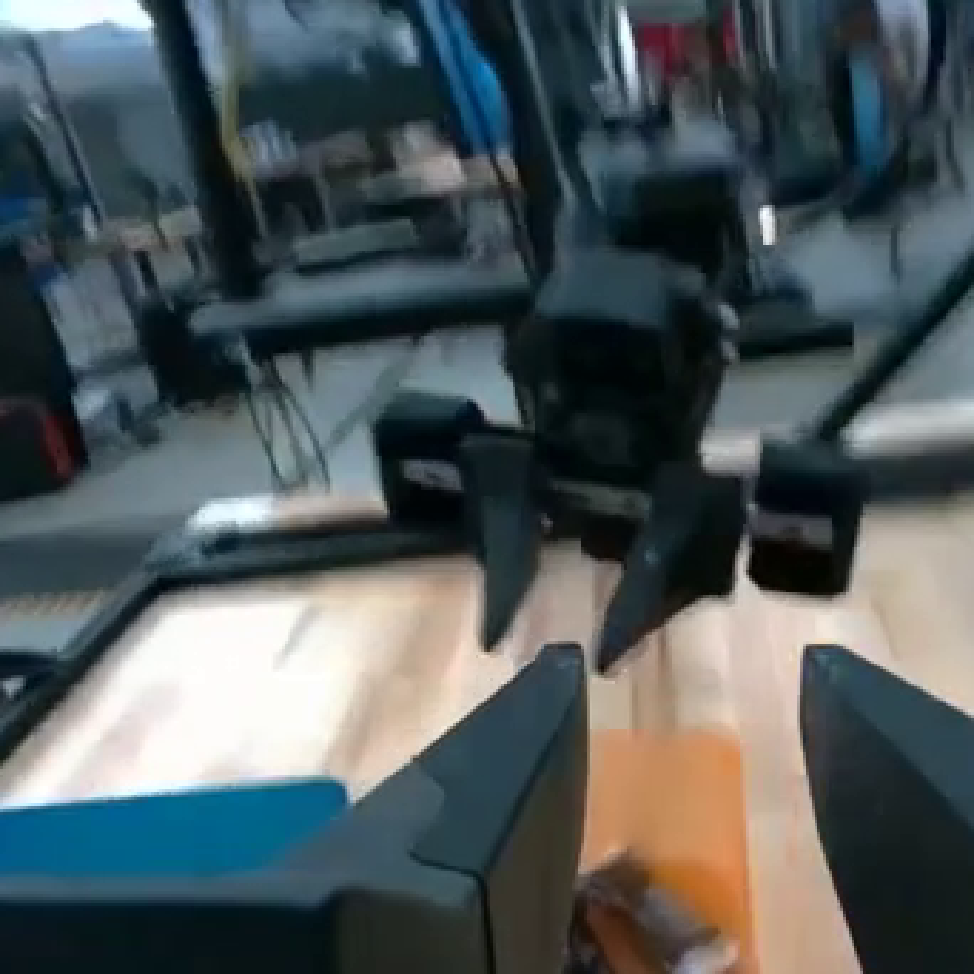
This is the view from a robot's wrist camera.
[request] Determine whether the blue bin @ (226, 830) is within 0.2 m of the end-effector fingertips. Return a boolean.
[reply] False
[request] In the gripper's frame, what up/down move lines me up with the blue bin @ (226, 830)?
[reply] Down by 0.211 m
